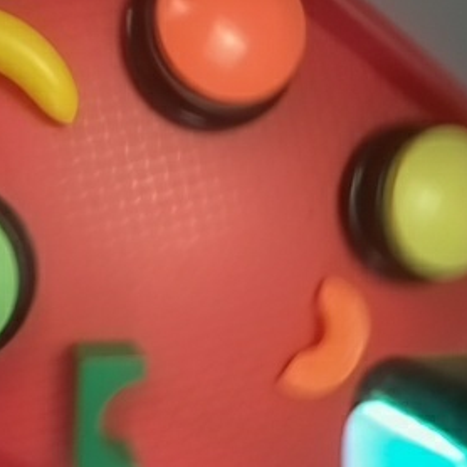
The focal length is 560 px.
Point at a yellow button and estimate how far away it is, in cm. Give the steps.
Position in the image: (442, 202)
Edge pixels: (443, 126), (443, 279)
Apparent span = 279 - 126 = 153 px
True span ≈ 7.7 cm
Depth = focal length × true span / apparent span = 560 × 7.7 / 153 = 28.2 cm
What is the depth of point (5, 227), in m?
0.227
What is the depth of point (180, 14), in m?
0.232
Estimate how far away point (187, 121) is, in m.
0.263
